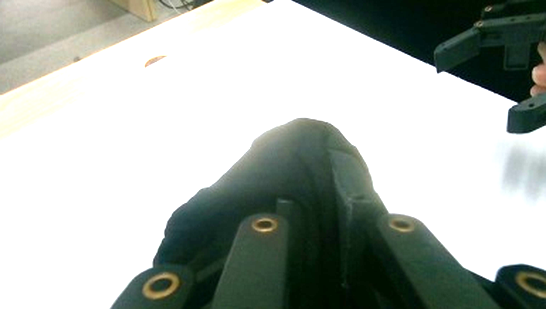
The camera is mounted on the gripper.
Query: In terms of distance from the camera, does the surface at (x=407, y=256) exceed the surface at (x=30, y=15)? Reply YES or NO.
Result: NO.
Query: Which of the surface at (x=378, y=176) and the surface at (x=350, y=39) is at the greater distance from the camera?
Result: surface at (x=350, y=39)
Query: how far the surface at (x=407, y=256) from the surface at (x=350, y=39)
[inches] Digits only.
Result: 18.7
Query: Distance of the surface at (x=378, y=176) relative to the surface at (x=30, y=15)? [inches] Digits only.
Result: 73.6
